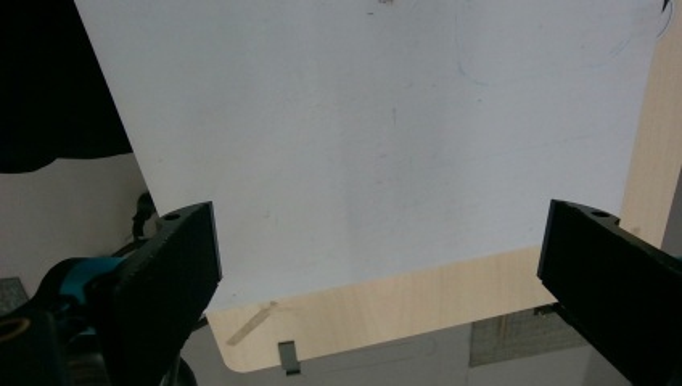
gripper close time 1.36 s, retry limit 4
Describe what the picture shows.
A view looking down between two black gripper fingers at a light wood table with a large, slightly marked white or grey sheet on it, with black items and a bit of teal off to the left.

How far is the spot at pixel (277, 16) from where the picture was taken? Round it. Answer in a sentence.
The photo places the spot at pixel (277, 16) at a depth of 28 cm.

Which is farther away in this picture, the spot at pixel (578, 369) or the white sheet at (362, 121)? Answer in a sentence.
Of the spot at pixel (578, 369) and the white sheet at (362, 121), the camera is farther from the spot at pixel (578, 369).

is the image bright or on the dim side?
On the dim side

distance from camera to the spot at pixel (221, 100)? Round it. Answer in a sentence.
The photo places the spot at pixel (221, 100) at a depth of 30 cm.

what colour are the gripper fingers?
Black

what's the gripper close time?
1.36 s

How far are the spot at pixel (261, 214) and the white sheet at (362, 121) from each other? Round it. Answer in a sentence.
The actual distance between the spot at pixel (261, 214) and the white sheet at (362, 121) is close to 14 cm.

